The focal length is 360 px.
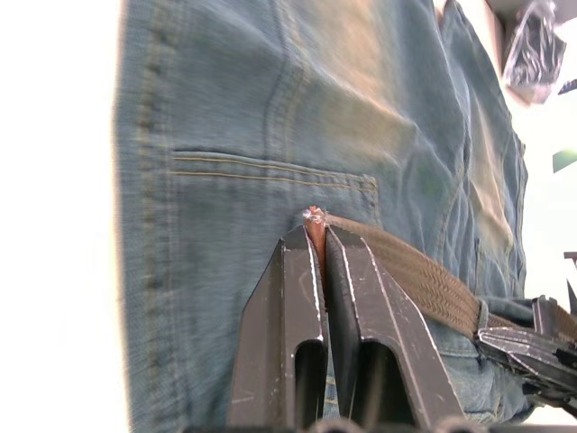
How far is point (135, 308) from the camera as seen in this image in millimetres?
119

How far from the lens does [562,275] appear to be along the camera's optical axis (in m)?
0.682

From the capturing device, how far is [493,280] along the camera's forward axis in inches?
14.07

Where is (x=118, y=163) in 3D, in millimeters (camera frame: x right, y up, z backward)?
(-58, 18, -120)

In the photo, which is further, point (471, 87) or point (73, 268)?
point (471, 87)

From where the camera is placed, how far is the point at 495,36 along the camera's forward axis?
508 mm

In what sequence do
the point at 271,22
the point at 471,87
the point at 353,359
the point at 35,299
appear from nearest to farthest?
the point at 353,359 < the point at 35,299 < the point at 271,22 < the point at 471,87

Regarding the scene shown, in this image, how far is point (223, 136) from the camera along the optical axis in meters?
0.147

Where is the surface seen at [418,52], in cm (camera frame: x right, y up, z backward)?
(10.9, 13.7, -29.5)

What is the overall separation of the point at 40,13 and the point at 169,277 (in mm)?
94

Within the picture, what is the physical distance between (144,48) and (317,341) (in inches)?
4.66

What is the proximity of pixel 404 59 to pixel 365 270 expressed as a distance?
26.1 centimetres

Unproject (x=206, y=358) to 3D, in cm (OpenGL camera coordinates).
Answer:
(-3.0, -5.2, -13.0)

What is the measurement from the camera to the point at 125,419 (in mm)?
114

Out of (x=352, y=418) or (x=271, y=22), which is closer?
(x=352, y=418)

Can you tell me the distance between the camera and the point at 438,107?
11.66 inches

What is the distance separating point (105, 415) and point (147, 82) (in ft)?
0.366

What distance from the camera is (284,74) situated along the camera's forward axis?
0.178 m

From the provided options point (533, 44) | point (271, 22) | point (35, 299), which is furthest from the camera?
point (533, 44)

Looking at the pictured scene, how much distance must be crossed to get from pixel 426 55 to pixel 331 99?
0.148 meters

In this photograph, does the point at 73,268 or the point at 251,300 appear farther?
the point at 73,268

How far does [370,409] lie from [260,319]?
1.02 inches

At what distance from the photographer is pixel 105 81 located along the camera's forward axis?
12.3cm
